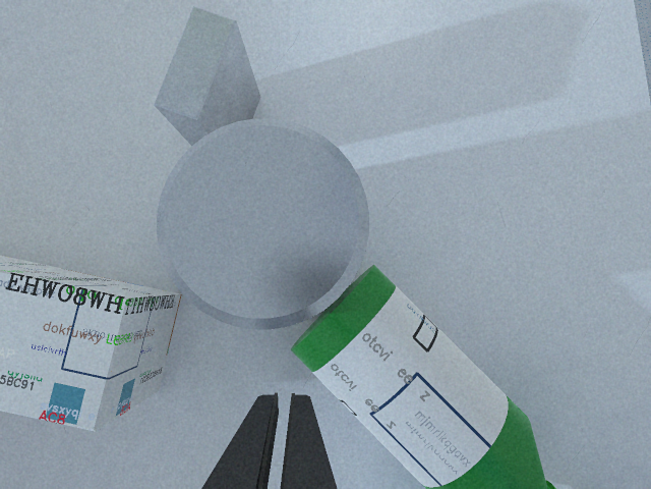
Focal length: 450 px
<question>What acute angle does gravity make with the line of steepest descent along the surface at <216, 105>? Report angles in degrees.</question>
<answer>0</answer>
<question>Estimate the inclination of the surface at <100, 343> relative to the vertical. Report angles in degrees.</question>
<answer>90</answer>
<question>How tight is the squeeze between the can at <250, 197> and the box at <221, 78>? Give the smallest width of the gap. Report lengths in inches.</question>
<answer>0.7</answer>
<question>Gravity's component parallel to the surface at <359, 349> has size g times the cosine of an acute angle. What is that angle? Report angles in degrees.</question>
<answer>82</answer>
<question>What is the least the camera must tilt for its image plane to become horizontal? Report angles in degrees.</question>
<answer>5</answer>
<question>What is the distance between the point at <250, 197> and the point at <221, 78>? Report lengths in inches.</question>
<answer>2.9</answer>
